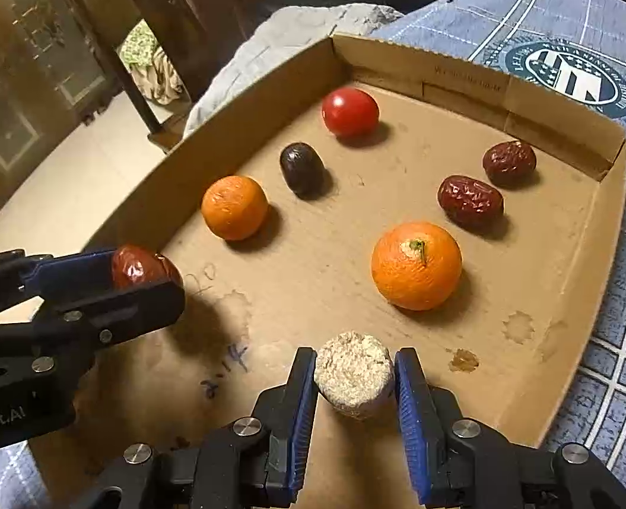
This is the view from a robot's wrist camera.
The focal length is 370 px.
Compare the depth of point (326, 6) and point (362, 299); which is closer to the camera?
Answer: Looks like point (362, 299).
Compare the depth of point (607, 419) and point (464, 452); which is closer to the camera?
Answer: Looks like point (464, 452).
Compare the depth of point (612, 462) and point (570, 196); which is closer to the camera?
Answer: Looks like point (612, 462).
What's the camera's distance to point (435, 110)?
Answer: Estimated at 20.5 centimeters.
